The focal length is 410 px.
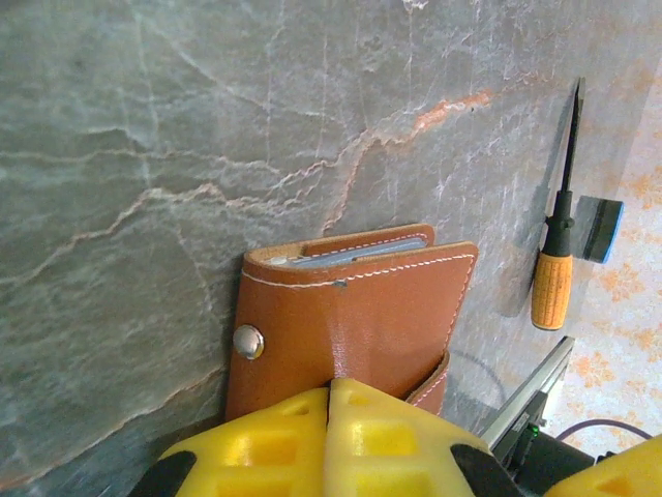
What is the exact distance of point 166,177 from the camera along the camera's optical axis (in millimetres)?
62

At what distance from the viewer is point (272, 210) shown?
0.262 feet

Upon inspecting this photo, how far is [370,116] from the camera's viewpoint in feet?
0.315

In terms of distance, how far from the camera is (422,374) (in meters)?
0.120

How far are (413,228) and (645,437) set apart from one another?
697 millimetres

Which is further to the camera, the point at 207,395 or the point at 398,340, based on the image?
the point at 398,340

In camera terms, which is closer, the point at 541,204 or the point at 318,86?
the point at 318,86

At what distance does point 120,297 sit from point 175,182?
1.9 centimetres

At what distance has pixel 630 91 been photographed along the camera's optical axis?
39.3cm

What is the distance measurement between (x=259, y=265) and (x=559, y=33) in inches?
7.57

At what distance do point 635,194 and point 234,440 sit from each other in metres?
0.696

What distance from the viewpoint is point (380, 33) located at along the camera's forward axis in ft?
0.297

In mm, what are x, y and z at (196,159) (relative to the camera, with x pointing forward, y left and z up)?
(65, 21, 14)

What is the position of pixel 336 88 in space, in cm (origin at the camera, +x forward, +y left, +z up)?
(8.4, -0.2, 3.3)

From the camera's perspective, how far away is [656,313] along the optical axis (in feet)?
1.883

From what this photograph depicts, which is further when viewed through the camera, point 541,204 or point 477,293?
point 541,204

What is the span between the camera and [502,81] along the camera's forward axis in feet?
0.489

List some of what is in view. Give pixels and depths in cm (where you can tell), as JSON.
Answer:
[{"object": "card holder", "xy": [352, 321], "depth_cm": 8.6}, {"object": "desk", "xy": [155, 124], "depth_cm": 5.8}, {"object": "credit cards", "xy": [357, 253]}, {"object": "screwdriver", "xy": [553, 285], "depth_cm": 26.6}]
